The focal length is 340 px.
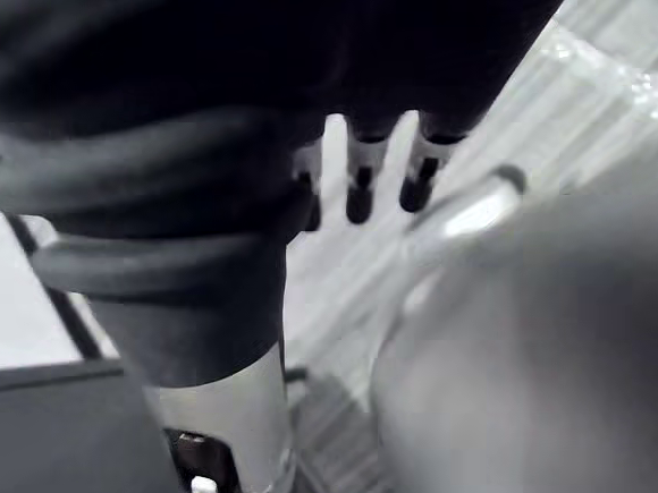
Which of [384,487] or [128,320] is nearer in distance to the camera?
[128,320]

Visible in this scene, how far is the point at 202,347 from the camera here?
2.58 inches

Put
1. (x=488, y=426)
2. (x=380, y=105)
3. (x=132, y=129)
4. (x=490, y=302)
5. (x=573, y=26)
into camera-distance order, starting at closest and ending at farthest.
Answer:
(x=132, y=129) → (x=380, y=105) → (x=488, y=426) → (x=490, y=302) → (x=573, y=26)

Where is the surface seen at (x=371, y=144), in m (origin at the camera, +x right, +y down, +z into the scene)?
(0.016, -0.037, 0.127)

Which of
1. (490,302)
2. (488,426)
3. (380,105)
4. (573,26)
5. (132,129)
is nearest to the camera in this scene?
(132,129)

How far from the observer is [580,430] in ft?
0.35

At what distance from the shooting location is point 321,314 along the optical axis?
66.2 cm

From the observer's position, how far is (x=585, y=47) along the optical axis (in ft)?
1.76

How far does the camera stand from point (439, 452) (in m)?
0.14

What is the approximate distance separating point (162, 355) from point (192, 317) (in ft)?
0.04

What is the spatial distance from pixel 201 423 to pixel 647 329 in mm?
135

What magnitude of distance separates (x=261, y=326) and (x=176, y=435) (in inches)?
1.32

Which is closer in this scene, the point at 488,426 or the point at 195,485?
the point at 195,485

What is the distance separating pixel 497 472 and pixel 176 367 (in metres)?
0.12

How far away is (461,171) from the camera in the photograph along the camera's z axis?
0.59m

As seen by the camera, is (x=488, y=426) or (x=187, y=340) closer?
(x=187, y=340)

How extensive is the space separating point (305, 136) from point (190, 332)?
0.139ft

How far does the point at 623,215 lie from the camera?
5.66 inches

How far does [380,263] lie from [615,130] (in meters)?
0.40

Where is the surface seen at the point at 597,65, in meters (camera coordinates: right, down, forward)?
(0.407, -0.275, 0.527)

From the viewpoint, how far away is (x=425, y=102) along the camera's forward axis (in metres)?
0.09

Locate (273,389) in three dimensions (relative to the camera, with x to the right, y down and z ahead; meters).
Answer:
(-0.013, 0.035, 0.083)

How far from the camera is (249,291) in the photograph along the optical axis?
6.4 cm
